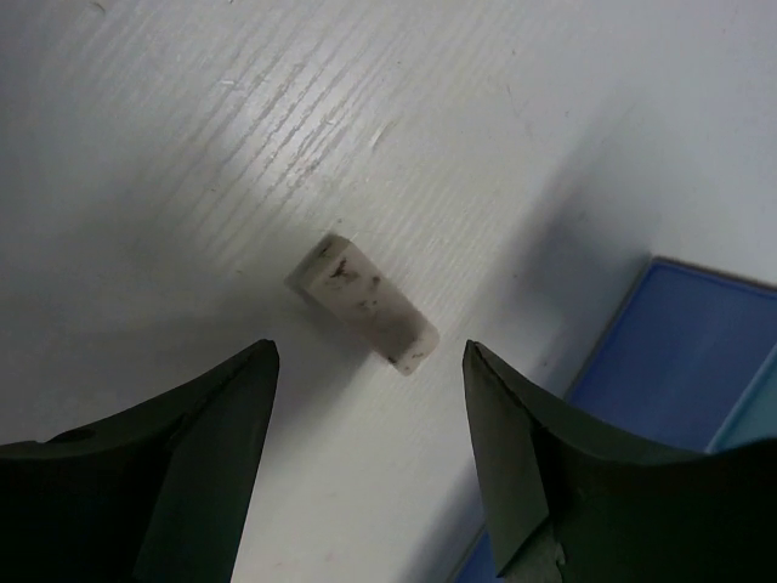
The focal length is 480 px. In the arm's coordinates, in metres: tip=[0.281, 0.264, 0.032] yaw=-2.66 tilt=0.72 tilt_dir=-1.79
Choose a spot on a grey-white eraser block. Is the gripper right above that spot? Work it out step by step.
Grey-white eraser block: at (341, 278)
Where the gripper would land: (355, 340)
Gap right in the image ≈ -0.005 m
Gap up in the image ≈ 0.022 m
Image right, in the arm's axes = (cos(yaw), sin(yaw)) = (cos(-2.66), sin(-2.66)) = (-0.886, -0.463)
Image up, in the arm's axes = (-sin(yaw), cos(yaw)) = (0.463, -0.886)
Move = gap right * image right + gap up * image up = -0.005 * (-0.886, -0.463) + 0.022 * (0.463, -0.886) = (0.015, -0.017) m
Target = tip + move = (0.281, 0.264) + (0.015, -0.017) = (0.296, 0.247) m
Length of the move = sqrt(0.015^2 + (-0.017)^2) = 0.023 m
Lined up (within 0.02 m)? 0.023 >= 0.02, so no
